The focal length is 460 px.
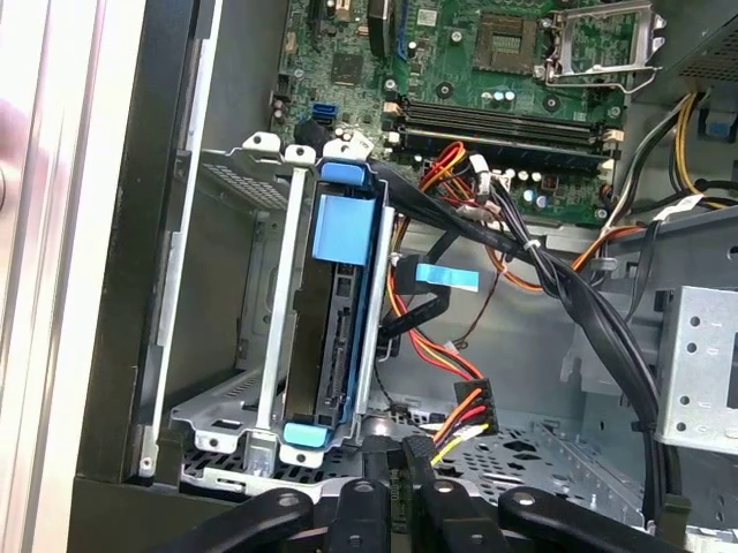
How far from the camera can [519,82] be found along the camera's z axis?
12.58 inches

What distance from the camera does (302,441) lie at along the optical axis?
0.179 m

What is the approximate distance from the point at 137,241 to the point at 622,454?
10.88 inches

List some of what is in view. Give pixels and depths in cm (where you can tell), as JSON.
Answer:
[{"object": "case wall", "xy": [126, 289], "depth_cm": 17.0}, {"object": "red-yellow power wire", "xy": [474, 413]}, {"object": "disk", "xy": [341, 333], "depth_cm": 18.8}]

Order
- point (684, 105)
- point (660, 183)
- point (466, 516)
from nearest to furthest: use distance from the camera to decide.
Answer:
point (466, 516), point (684, 105), point (660, 183)

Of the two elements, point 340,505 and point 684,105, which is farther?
point 684,105

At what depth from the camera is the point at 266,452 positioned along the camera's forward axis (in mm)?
186

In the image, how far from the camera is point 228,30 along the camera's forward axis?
232 mm

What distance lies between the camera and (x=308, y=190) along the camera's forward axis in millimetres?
193

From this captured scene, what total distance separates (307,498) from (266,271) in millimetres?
249

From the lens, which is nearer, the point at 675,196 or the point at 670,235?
the point at 670,235

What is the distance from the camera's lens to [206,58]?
0.177 meters

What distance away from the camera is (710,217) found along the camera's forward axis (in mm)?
203

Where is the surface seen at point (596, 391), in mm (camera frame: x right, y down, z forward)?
(132, 63, 260)

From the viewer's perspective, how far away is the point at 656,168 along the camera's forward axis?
12.67 inches

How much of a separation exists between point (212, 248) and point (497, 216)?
167 mm

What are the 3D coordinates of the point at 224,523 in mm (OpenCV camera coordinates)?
(-30, 51, 96)

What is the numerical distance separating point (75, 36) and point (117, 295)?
306 mm
